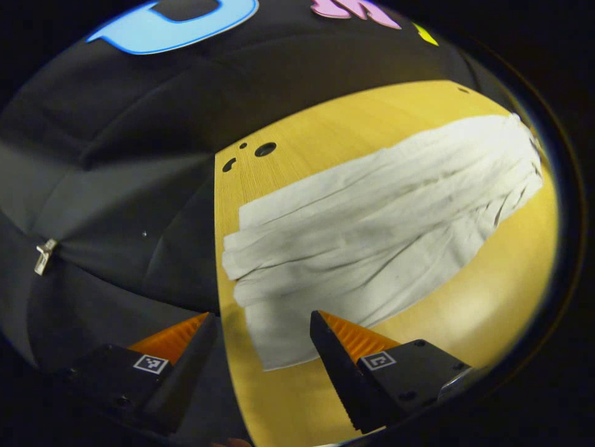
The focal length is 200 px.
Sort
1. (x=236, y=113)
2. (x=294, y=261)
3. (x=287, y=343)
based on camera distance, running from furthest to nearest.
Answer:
1. (x=236, y=113)
2. (x=294, y=261)
3. (x=287, y=343)

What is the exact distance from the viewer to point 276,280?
0.217 metres

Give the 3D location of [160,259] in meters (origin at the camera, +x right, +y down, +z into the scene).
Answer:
(-0.379, 0.115, 0.452)

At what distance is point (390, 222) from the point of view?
0.698 feet

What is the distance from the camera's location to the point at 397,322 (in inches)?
5.81

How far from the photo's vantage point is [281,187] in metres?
0.330

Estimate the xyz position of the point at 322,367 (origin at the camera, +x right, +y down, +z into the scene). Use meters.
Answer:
(0.032, 0.148, 0.137)

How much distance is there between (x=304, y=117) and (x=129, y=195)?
1.781ft

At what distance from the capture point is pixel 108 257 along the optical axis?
13.28 inches

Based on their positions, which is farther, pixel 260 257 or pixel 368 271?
pixel 260 257

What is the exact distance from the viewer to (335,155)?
0.338 meters

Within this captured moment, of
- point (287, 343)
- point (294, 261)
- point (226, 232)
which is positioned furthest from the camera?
point (226, 232)

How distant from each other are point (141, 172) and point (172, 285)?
36.7 cm

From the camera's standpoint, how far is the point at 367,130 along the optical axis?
1.179 feet

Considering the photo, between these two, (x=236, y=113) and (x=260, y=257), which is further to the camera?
(x=236, y=113)

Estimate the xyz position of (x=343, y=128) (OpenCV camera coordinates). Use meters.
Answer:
(0.113, -0.240, 0.394)

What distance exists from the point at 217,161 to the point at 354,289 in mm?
516

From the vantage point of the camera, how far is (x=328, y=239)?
0.749 ft

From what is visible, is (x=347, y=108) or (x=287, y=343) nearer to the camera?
(x=287, y=343)

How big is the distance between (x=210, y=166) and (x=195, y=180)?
0.229 feet

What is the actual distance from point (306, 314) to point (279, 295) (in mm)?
39

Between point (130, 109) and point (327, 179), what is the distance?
0.444 m

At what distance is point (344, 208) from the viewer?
253 millimetres
